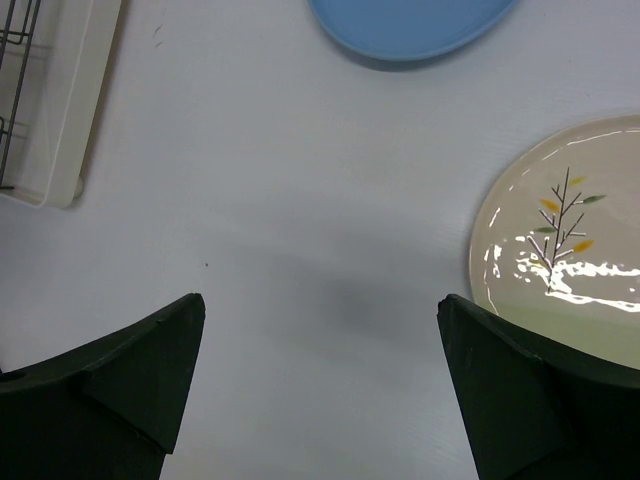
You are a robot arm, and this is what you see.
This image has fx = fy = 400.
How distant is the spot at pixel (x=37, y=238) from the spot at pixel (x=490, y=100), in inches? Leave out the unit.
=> 20.9
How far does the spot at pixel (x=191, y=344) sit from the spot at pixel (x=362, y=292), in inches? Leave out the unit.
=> 8.8
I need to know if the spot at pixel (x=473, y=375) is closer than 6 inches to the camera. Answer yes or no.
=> Yes
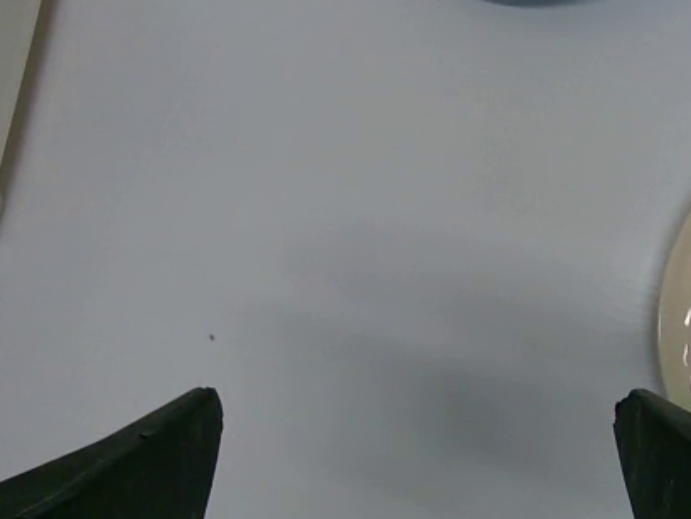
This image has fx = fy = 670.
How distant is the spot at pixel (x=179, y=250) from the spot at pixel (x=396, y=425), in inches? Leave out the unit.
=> 6.9
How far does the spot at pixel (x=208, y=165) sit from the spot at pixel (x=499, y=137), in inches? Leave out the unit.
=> 7.1
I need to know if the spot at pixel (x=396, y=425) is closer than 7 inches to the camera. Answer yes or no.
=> No
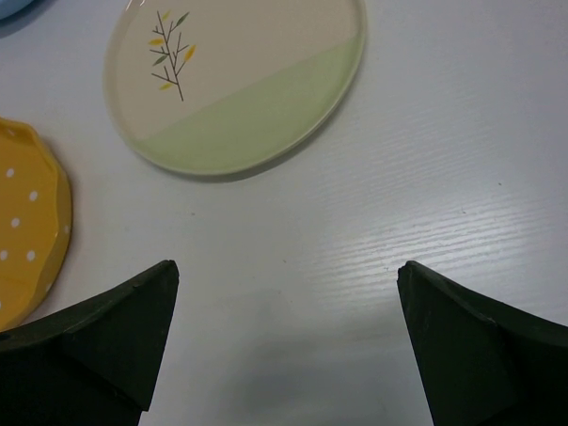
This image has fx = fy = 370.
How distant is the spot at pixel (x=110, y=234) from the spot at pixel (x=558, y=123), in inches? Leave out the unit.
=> 12.1
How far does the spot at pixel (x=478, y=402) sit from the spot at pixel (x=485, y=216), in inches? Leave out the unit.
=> 6.0
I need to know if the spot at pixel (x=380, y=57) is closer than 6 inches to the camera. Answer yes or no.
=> No
